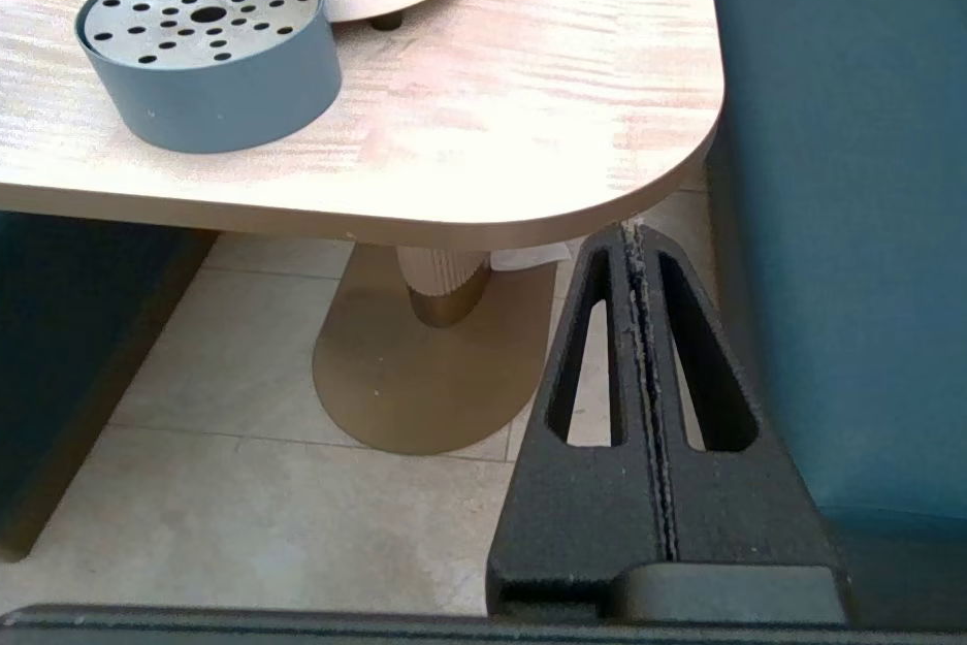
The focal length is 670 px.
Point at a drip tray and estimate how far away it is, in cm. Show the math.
Pixel: (211, 47)
Edge pixels: (100, 79), (330, 27)
Size in pixels = sqrt((330 - 100)^2 + (79 - 27)^2) = 236 px
Physical size ≈ 11.3 cm
Depth = focal length * physical size / size in pixels = 670 * 11.3 / 236 = 32.1 cm
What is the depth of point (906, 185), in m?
0.801
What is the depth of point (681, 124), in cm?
38.2
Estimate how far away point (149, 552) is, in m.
0.909
